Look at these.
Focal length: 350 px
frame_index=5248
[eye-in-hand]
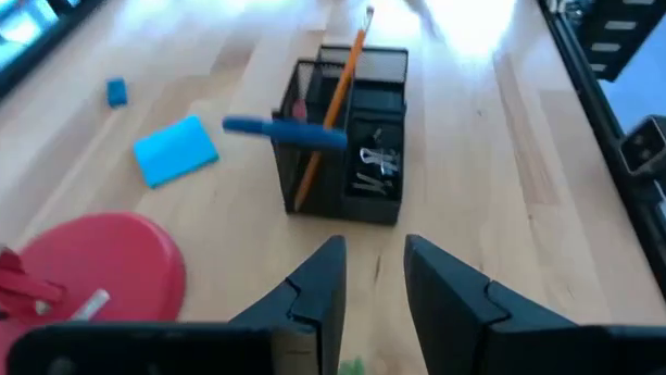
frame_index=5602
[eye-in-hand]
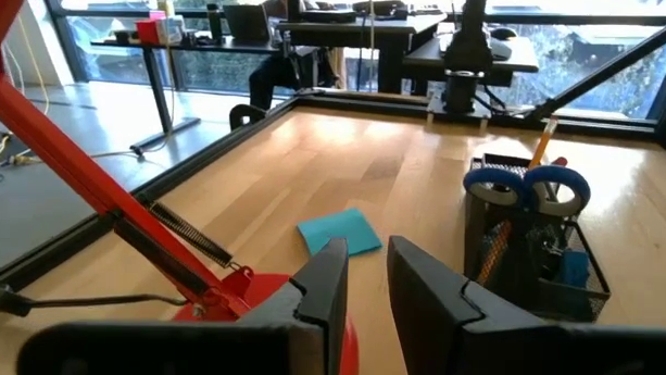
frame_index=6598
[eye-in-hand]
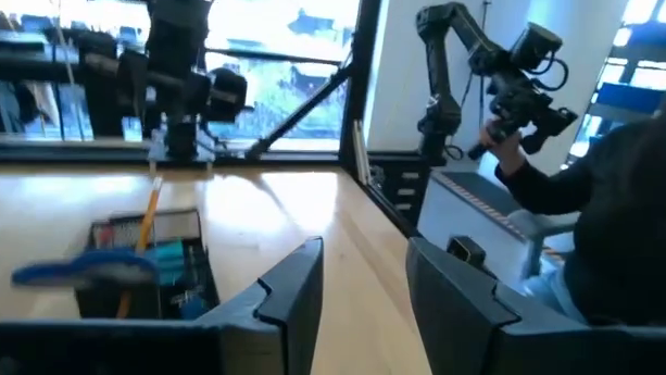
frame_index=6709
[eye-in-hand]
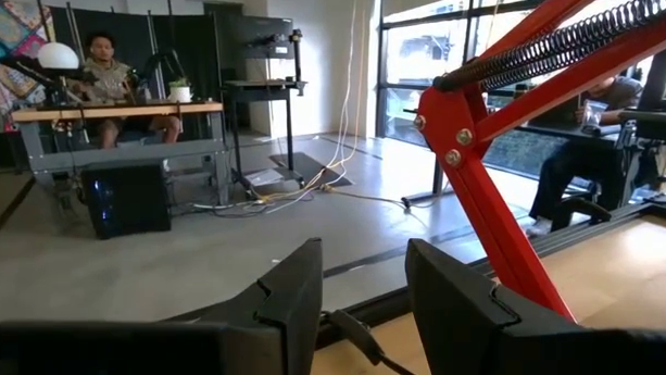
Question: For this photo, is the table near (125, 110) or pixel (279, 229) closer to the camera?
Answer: the table near (125, 110)

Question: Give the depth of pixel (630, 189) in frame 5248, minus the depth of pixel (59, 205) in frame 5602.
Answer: -1.837 m

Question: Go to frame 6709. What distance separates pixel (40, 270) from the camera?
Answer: approximately 2.101 m

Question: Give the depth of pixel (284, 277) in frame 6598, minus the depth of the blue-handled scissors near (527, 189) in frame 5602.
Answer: -0.175 m

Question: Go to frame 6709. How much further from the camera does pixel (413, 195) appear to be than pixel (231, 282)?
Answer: approximately 1.273 m

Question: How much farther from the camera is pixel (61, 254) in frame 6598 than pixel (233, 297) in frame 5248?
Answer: 0.136 m

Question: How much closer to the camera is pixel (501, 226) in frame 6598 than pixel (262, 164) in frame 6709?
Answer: 1.644 m

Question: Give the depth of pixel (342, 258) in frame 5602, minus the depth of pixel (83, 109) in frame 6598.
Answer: -0.846 m

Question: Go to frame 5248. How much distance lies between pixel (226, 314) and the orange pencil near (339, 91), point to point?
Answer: approximately 0.205 m

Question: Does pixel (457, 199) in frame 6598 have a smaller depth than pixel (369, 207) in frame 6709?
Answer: yes

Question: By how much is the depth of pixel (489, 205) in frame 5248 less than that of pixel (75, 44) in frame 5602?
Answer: 3.663 m

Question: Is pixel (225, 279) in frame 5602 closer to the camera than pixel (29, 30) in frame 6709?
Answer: yes

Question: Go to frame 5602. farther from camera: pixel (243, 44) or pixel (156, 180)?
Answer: pixel (243, 44)

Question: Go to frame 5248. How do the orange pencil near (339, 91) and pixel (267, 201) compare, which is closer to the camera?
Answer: the orange pencil near (339, 91)

